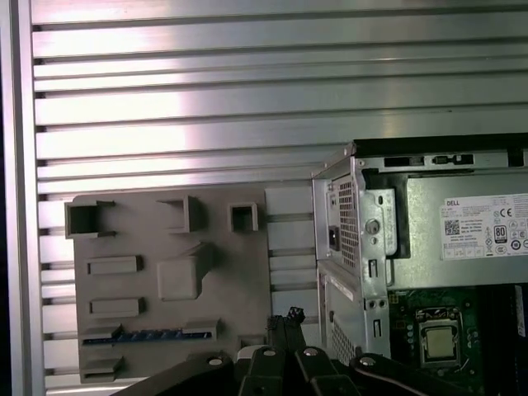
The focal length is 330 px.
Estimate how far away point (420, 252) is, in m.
0.222
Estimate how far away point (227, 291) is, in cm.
36.7
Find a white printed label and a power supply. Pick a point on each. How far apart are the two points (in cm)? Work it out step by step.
White printed label: at (487, 227), depth ≈ 22.3 cm
Power supply: at (425, 252), depth ≈ 22.2 cm
Difference across the image ≈ 4.7 cm
Depth difference = 22.3 - 22.2 = 0.1 cm
Straight-line distance = √(difference across the image² + depth difference²) = √(4.7² + 0.1²) = 4.7 cm
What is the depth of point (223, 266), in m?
0.368
